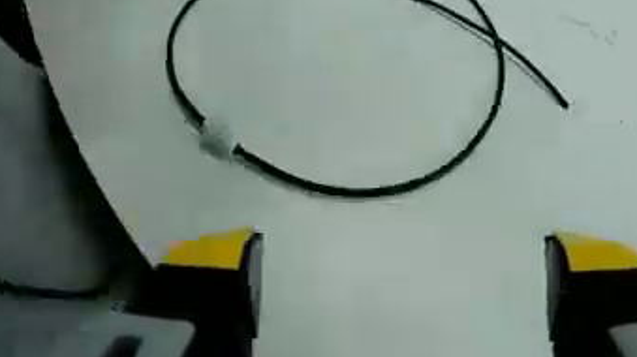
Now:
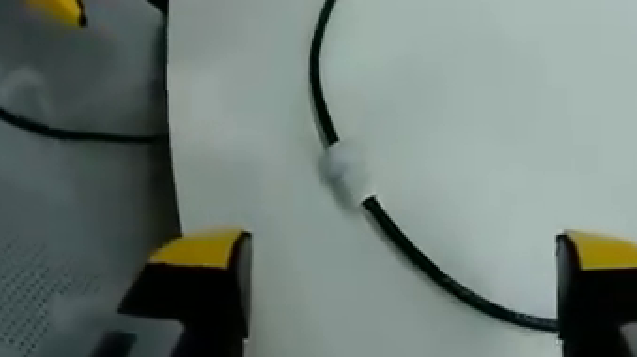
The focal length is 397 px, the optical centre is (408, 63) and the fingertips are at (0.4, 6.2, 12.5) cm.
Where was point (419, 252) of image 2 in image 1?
[276, 169]
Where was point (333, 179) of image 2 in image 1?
[209, 145]
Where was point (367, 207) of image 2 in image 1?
[237, 153]
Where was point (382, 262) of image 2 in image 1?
[253, 183]
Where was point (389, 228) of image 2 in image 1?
[255, 160]
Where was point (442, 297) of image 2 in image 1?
[297, 192]
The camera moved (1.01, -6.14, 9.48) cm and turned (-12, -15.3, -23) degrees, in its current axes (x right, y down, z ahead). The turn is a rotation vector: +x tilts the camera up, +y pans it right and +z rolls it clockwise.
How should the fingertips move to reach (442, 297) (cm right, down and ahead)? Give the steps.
In image 1: (297, 192)
Lens distortion: too large to triangulate
Depth by eye ≈ 15.8 cm
Right of the camera ≈ 1.5 cm
Down from the camera ≈ 10.7 cm
Offset = (right, down, depth) - fingertips = (1.5, 10.7, 15.8) - (0.4, 6.2, 12.5) = (1.1, 4.5, 3.3) cm
Between the fingers? no
